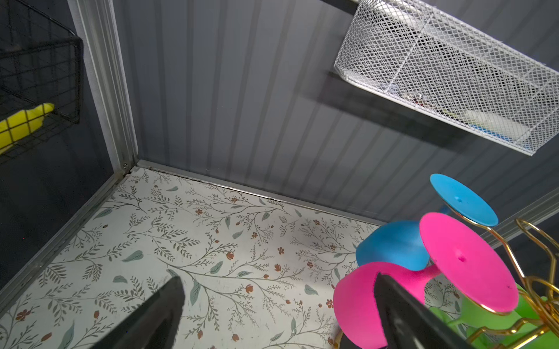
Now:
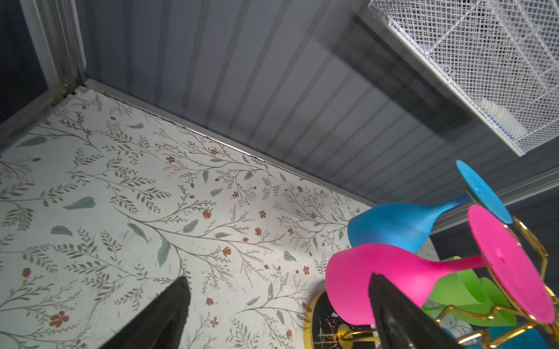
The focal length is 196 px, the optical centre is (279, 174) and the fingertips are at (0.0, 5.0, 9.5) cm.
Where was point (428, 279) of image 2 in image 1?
[413, 288]
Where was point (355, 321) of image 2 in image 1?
[367, 346]
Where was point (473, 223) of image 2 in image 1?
[423, 226]
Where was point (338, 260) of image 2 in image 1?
[343, 283]
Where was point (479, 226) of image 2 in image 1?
[431, 229]
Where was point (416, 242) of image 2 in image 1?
[417, 258]
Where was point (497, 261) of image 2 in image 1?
[449, 259]
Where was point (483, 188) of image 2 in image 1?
[466, 196]
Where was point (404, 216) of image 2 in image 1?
[402, 234]
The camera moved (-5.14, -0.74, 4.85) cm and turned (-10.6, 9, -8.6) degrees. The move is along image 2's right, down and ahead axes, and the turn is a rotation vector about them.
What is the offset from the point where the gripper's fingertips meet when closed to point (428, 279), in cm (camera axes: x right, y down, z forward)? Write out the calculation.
Same point in image 1: (413, 288)
Lens distortion: small
Without the rotation = (413, 288) rotated by (10.6, -9, 8.6) degrees = (350, 250)
Disparity in x = 350 - 428 = -78 px
Pixels from centre = 350 - 279 = 71 px
Depth = (focal length × move right - pixels from centre × move ahead) / disparity = (196 × (-5.14) - 71 × 4.85) / (-78) = (-1007.44 - 344.35) / (-78) = -1351.79 / (-78) = 17.3 cm
Right of the camera ≈ 13.2 cm
Down from the camera ≈ 8.8 cm
Offset = (right, down, depth) - fingertips = (13.2, 8.8, 17.3) - (0.0, 5.0, 9.5) = (13.2, 3.8, 7.8) cm
Between the fingers? no
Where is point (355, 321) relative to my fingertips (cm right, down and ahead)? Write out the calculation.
Same point in image 1: (367, 346)
Lens distortion: small
Without the rotation = (367, 346) rotated by (10.6, -9, 8.6) degrees = (304, 292)
Disparity in x = 304 - 355 = -51 px
Pixels from centre = 304 - 279 = 25 px
Depth = (focal length × move right - pixels from centre × move ahead) / disparity = (196 × (-5.14) - 25 × 4.85) / (-51) = (-1007.44 - 121.25) / (-51) = -1128.69 / (-51) = 22.1 cm
Right of the camera ≈ 8.6 cm
Down from the camera ≈ 15.6 cm
Offset = (right, down, depth) - fingertips = (8.6, 15.6, 22.1) - (0.0, 5.0, 9.5) = (8.6, 10.6, 12.6) cm
Between the fingers? no
